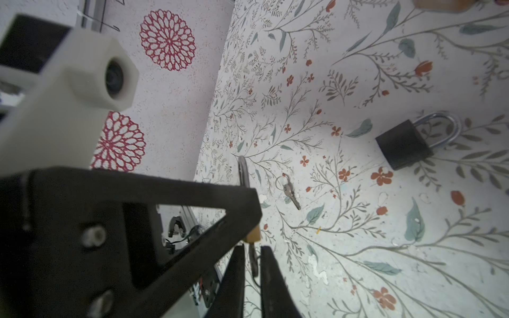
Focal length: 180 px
If the key @ x=289, y=192 started tipping sideways toward the black padlock, which side of the key @ x=289, y=192, left or right as the camera sees it, would need a brace?
Answer:
Right.
To grab the black padlock from the side while staying clear of the key @ x=289, y=192, approach from its right or left side, camera's view?
Answer:
Right.
If the arm drove the camera straight at either of the key @ x=289, y=192 or the black padlock at the same speed, which would leave less time to stop before impact?
Answer:
The black padlock.
Under the convention that brightness falls off with distance from the lens in a depth image, which object shows up more dimly, the key @ x=289, y=192 or the black padlock?
Answer:
The key.
